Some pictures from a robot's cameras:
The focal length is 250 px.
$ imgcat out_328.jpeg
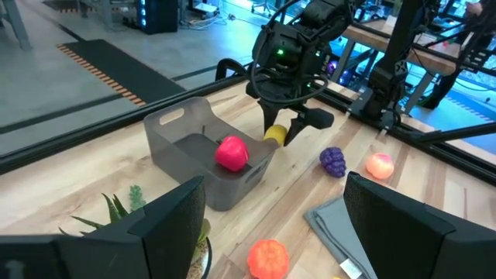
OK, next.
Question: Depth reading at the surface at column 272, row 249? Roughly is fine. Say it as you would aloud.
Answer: one foot

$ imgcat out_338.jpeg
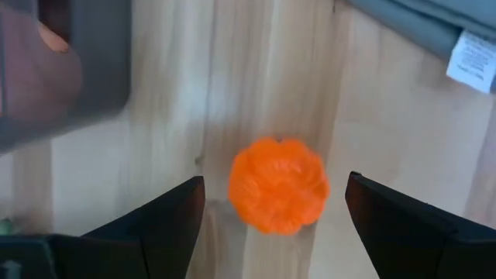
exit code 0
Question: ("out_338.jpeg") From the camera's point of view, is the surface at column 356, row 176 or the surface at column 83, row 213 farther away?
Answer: the surface at column 83, row 213

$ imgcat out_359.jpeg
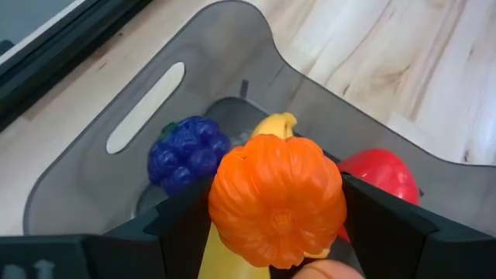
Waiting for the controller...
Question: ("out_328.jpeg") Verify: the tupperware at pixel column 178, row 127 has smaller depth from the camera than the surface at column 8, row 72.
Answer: yes

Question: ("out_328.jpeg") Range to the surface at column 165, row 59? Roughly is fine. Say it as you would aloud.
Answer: ten feet

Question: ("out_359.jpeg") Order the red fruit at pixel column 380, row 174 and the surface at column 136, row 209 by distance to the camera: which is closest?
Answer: the red fruit at pixel column 380, row 174

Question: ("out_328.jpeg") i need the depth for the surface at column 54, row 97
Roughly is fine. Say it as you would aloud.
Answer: seven feet

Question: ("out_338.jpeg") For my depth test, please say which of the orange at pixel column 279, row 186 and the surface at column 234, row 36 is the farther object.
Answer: the surface at column 234, row 36

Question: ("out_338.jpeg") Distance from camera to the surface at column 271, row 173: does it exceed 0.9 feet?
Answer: no

